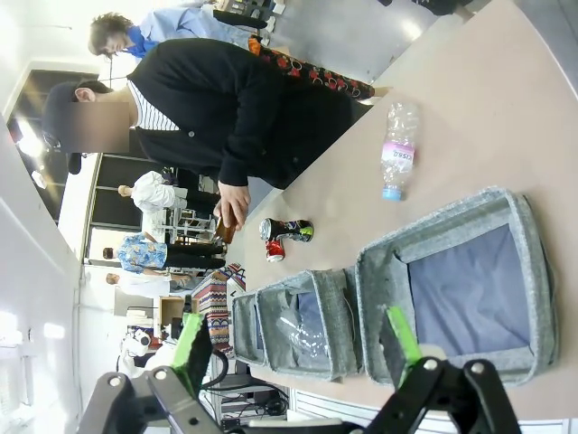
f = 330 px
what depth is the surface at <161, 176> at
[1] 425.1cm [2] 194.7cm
1
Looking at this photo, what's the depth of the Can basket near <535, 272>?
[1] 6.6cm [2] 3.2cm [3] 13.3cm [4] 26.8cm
4
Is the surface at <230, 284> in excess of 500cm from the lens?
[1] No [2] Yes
1
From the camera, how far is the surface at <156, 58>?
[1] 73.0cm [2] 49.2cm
1
